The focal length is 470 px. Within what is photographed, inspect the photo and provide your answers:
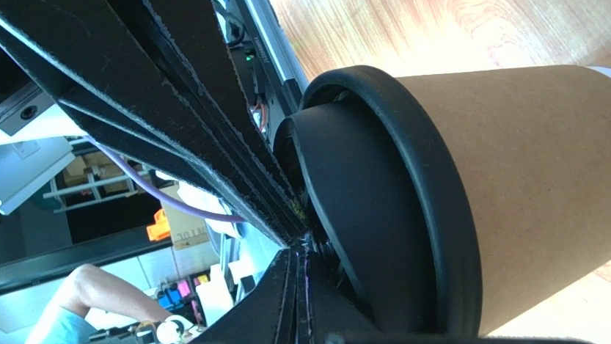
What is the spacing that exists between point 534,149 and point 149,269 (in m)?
4.40

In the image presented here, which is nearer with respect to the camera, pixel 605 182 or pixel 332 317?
pixel 332 317

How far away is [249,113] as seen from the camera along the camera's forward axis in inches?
4.99

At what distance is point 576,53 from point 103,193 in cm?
489.4

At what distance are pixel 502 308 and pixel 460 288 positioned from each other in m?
0.02

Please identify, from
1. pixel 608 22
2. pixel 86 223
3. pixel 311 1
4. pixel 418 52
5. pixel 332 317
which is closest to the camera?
pixel 332 317

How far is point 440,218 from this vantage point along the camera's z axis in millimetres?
95

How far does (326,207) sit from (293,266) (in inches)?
1.06

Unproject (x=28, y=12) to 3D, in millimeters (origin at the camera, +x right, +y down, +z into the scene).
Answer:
(-54, -31, 92)

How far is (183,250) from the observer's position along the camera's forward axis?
4.05 meters

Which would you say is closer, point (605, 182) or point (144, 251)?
point (605, 182)

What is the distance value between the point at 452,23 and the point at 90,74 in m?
0.17

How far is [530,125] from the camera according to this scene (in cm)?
11.7

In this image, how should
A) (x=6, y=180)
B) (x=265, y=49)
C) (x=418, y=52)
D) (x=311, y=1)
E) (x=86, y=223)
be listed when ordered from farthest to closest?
1. (x=86, y=223)
2. (x=6, y=180)
3. (x=265, y=49)
4. (x=311, y=1)
5. (x=418, y=52)

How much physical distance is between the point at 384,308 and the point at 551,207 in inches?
1.87

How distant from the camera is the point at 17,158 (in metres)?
0.89

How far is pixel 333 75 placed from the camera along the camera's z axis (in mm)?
128

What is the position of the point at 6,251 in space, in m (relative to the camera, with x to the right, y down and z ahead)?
(-2.780, 0.737, 4.291)

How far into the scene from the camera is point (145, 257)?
164.86 inches

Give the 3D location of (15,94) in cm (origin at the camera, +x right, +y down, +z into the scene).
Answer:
(-8.9, -2.4, 14.5)

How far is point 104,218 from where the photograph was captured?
4.53 m

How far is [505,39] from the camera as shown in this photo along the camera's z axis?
191mm

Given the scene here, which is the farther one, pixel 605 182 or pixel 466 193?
pixel 605 182
